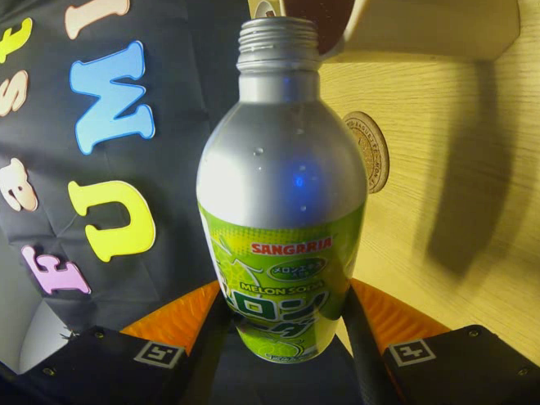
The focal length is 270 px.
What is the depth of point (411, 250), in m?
0.256
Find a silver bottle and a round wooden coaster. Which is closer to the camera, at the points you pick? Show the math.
Silver bottle: at (281, 176), depth ≈ 7.7 cm
Round wooden coaster: at (368, 137), depth ≈ 28.3 cm
Depths: 7.7 < 28.3
Closer to the camera: silver bottle
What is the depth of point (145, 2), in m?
0.614
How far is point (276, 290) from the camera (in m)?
0.092
